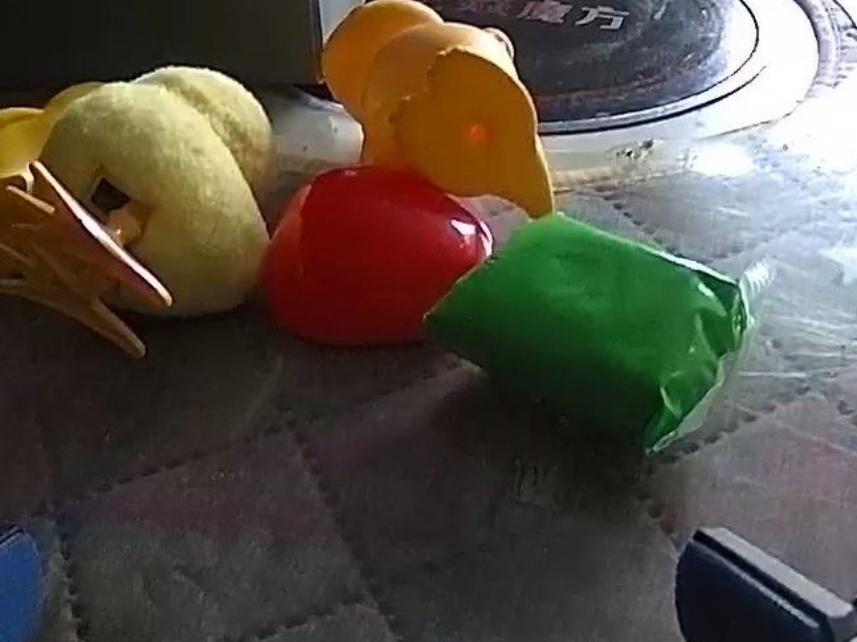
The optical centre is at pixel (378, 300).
Q1. in camera coordinates (x right, y down, z forward), what is the position of the round dark inset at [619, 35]? use cm.
A1. (10.9, -10.8, 39.0)

Q2. Determine the vector, in cm, from the camera's origin to the orange toy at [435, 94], with components along x right, y down, z forward.
A2. (2.0, -5.0, 24.2)

Q3. Relative to the camera, what is the 3D location of the yellow chick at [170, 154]? Give three values in cm along the axes x right, y down, z forward.
A3. (-4.4, -3.3, 22.8)

